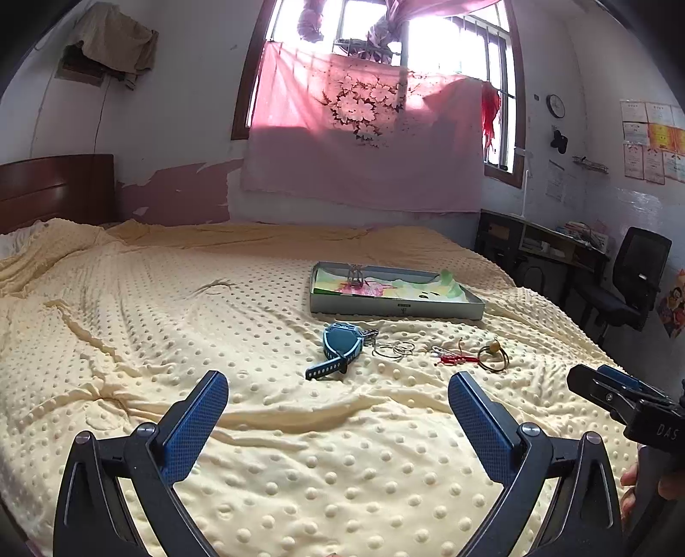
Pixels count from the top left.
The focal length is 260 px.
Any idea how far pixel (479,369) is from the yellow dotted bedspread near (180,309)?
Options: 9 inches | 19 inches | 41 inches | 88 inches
19 inches
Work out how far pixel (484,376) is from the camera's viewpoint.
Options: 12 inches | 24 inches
12 inches
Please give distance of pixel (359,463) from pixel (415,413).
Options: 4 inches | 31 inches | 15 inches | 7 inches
4 inches
